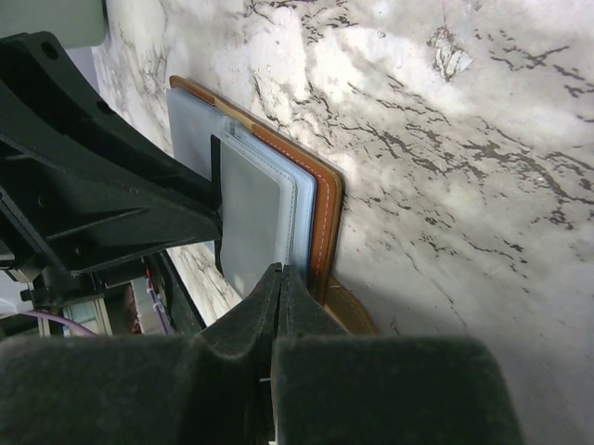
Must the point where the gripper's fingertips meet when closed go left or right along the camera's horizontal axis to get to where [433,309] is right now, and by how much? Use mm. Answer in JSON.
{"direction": "right", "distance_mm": 43}

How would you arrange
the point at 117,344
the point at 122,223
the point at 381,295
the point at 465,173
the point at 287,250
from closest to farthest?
the point at 117,344 → the point at 465,173 → the point at 381,295 → the point at 287,250 → the point at 122,223

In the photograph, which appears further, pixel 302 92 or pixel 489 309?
pixel 302 92

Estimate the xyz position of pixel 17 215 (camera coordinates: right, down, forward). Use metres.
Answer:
(-0.126, -0.004, 0.159)

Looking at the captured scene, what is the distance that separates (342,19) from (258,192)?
0.073m

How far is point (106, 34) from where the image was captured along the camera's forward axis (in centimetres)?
39.7

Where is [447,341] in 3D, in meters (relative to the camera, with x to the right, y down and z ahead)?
(0.013, 0.011, 0.033)

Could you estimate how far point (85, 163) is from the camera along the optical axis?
15.5cm

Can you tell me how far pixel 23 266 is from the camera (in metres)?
0.169

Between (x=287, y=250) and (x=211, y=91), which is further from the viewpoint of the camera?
(x=211, y=91)

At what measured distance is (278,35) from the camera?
0.427 ft

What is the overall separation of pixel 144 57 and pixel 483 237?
304 mm

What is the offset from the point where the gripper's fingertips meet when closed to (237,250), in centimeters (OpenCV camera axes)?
(-2.7, -0.6, 4.0)

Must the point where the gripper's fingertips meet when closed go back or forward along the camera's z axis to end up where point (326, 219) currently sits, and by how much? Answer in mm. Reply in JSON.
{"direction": "back", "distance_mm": 24}

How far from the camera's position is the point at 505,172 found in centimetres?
7.5

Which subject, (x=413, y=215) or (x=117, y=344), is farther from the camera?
(x=413, y=215)

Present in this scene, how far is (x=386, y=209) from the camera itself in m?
0.107

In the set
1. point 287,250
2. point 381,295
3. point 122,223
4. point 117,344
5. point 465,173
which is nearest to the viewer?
point 117,344

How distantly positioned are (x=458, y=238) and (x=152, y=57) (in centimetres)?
27.4

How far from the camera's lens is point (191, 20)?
193mm

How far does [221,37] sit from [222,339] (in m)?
0.147

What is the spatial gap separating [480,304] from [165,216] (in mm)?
140

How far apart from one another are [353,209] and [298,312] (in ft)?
0.139

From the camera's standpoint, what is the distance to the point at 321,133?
124 millimetres

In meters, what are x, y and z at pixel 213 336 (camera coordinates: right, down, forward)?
(-0.018, 0.024, 0.078)

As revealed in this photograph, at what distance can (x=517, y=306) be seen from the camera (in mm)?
80

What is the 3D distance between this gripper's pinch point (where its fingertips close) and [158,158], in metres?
0.089
